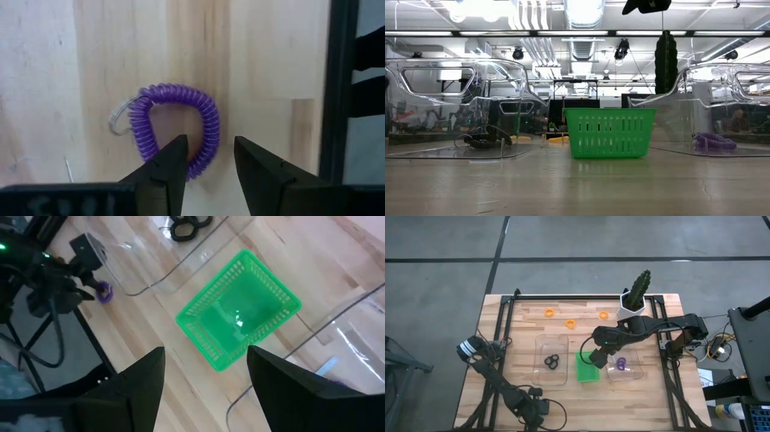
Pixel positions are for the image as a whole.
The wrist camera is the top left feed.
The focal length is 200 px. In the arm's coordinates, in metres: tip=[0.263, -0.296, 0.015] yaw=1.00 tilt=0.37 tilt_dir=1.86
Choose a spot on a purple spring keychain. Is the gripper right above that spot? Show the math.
Purple spring keychain: at (207, 122)
Going straight down, the gripper lands at: (212, 143)
Gap right in the picture ≈ -0.004 m
Gap up in the picture ≈ 0.013 m
Picture right, in the arm's axes = (cos(yaw), sin(yaw)) = (cos(1.00), sin(1.00)) = (0.540, 0.841)
Picture up, in the arm's axes = (-sin(yaw), cos(yaw)) = (-0.841, 0.540)
Move = gap right × picture right + gap up × picture up = -0.004 × (0.540, 0.841) + 0.013 × (-0.841, 0.540) = (-0.013, 0.004) m
Goal = tip + move = (0.263, -0.296) + (-0.013, 0.004) = (0.250, -0.292) m
Distance to move = √((-0.013)² + 0.004²) = 0.014 m
Lined up (within 0.02 m)? 0.014 < 0.02, so yes
